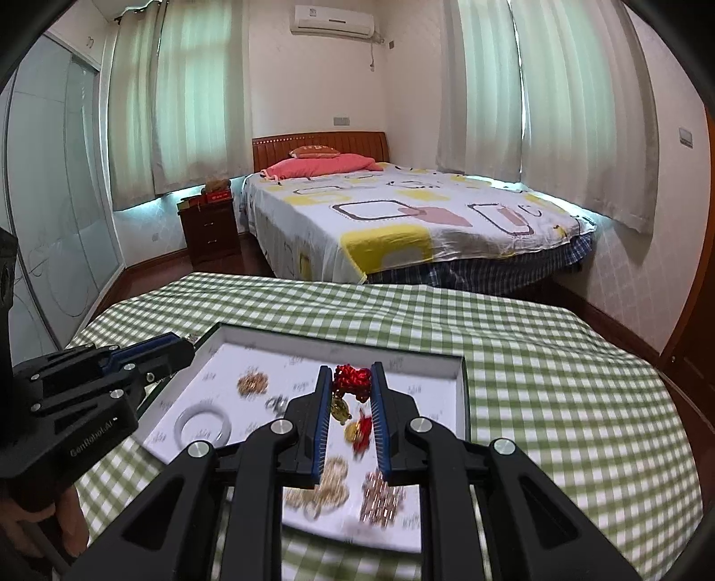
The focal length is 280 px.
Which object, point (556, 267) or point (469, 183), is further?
point (469, 183)

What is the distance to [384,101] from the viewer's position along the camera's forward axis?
2306 mm

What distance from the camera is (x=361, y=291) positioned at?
512 mm

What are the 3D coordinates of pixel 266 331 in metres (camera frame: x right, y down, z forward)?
(-0.109, 0.033, 0.351)

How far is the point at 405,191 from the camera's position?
3.470 ft

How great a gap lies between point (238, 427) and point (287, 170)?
6.687 feet

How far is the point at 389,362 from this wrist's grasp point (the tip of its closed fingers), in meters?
0.194

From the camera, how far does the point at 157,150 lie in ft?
5.125

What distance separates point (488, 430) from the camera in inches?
9.33

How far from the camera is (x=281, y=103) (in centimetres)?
197.6

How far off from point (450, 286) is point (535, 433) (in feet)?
1.586

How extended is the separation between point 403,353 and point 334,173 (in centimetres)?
196.7

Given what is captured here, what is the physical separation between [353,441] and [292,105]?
274.9 centimetres

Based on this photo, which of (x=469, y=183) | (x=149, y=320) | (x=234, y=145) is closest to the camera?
(x=149, y=320)

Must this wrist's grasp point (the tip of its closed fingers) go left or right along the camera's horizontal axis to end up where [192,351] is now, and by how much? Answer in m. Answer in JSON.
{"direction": "left", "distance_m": 0.100}

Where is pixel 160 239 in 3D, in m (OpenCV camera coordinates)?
(-1.747, -0.629, 2.056)

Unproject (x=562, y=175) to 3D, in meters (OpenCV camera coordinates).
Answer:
(1.166, -0.716, 1.015)

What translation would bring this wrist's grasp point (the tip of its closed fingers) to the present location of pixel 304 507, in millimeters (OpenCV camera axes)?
(-38, 132, 55)

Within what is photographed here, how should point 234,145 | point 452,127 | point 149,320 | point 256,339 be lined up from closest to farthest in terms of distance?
point 256,339
point 149,320
point 452,127
point 234,145

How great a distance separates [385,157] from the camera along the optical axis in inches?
102.27

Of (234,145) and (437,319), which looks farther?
(234,145)

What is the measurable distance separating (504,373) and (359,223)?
1.518 feet

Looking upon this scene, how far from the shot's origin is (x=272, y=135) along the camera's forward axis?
2105 millimetres

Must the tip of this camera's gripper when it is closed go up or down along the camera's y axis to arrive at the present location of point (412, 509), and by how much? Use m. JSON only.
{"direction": "down", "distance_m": 0.132}

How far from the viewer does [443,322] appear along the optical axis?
42.9 centimetres

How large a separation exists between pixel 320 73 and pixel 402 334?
281.5cm
